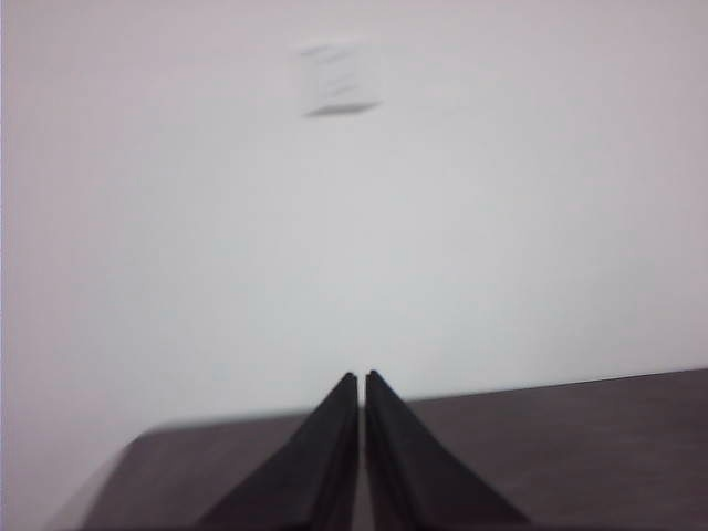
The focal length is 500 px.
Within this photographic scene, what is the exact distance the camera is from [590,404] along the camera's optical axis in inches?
29.70

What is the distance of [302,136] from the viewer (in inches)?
27.02

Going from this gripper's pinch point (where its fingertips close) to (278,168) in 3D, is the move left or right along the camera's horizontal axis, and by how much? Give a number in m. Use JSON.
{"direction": "left", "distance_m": 0.116}

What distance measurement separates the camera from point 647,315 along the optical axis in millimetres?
789

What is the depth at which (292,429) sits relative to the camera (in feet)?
2.431

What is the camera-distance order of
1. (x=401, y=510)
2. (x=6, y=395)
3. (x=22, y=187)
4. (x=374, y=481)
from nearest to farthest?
(x=401, y=510) → (x=374, y=481) → (x=22, y=187) → (x=6, y=395)

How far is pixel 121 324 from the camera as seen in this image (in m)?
0.702

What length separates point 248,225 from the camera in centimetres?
69.6

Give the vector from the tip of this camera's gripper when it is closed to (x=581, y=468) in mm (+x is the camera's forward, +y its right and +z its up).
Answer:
(497, 268, -219)

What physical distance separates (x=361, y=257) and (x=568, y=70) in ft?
1.289

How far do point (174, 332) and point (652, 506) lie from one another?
2.063 feet

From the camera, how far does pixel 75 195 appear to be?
0.665 m

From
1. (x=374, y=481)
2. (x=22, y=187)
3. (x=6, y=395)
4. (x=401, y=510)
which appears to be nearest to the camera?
(x=401, y=510)

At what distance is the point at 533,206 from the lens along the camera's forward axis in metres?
0.738

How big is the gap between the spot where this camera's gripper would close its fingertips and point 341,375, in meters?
0.648

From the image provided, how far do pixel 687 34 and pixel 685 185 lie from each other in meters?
0.216

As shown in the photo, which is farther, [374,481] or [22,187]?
[22,187]

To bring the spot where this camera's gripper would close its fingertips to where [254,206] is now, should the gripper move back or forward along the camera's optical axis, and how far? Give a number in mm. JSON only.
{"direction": "forward", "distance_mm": 570}

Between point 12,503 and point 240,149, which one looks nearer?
point 240,149

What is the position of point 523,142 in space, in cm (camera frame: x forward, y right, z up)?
(72.2, 23.2, 17.8)

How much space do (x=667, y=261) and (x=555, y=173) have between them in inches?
9.10

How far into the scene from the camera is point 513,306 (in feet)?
2.497

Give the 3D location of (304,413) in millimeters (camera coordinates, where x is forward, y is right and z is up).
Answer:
(771, -88, -225)

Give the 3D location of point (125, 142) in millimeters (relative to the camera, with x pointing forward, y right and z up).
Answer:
(661, -310, 163)

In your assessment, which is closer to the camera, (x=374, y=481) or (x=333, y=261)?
(x=374, y=481)

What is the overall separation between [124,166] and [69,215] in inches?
3.86

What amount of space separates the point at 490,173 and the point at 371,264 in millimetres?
217
